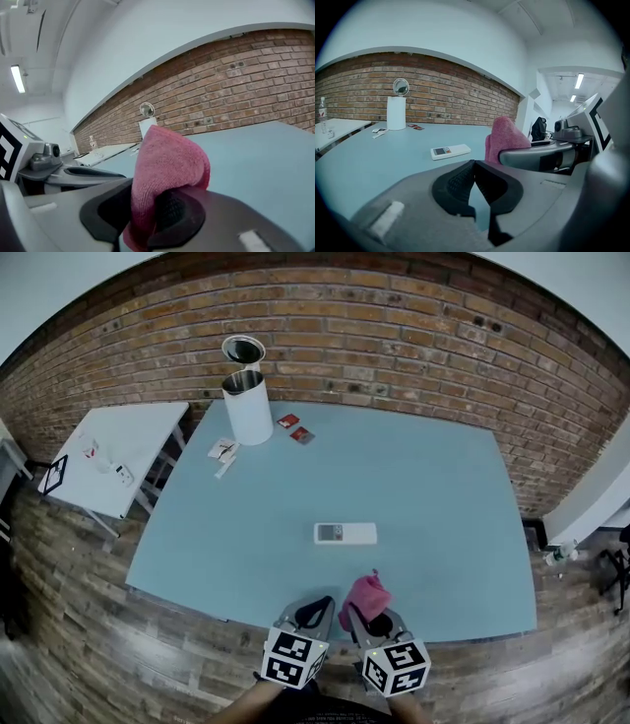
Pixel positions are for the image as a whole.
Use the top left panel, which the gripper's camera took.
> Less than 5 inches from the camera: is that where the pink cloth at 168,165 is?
Yes
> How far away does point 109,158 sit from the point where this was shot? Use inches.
Approximately 25.0 inches
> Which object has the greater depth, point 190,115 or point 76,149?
Point 76,149
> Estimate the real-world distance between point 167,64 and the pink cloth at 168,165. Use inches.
Approximately 35.5 inches
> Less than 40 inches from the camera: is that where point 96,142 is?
No
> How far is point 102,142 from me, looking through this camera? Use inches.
Approximately 60.3 inches
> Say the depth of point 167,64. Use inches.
Approximately 30.4 inches
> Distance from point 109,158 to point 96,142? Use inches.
Approximately 53.4 inches
